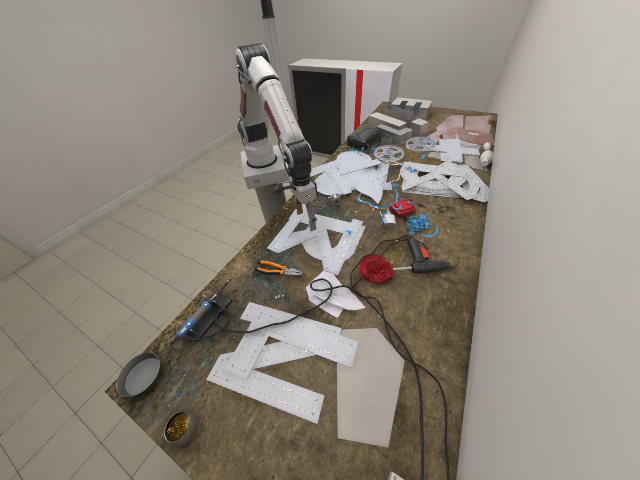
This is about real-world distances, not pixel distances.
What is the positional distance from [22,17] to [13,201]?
133.2cm

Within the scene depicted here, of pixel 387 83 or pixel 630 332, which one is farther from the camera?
pixel 387 83

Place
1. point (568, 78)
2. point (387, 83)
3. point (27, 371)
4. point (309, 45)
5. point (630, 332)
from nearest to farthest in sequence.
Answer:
1. point (630, 332)
2. point (568, 78)
3. point (27, 371)
4. point (387, 83)
5. point (309, 45)

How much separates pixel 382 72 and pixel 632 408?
2.50m

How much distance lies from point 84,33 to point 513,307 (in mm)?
3323

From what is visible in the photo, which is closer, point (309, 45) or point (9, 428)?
point (9, 428)

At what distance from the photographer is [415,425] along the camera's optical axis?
56.9cm

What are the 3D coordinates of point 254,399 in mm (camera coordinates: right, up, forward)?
(-175, -425, 625)

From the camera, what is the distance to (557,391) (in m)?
0.33

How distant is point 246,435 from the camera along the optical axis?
1.889ft

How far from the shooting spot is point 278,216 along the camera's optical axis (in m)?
1.11

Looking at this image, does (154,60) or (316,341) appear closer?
(316,341)

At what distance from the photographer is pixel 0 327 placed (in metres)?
1.67

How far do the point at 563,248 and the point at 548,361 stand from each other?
0.670ft

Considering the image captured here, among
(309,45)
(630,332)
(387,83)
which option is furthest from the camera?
(309,45)

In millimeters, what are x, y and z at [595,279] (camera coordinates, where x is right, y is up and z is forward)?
(390, -56, 332)

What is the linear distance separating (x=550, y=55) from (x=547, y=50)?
11.9cm

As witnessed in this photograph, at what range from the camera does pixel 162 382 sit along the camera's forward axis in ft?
2.18

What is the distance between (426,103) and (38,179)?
126.08 inches

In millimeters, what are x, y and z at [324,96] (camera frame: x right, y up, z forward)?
(48, 1518, 2480)

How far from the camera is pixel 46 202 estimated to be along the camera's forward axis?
2.05 m

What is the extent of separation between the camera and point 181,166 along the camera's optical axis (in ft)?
9.81

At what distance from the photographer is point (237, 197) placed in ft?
8.32
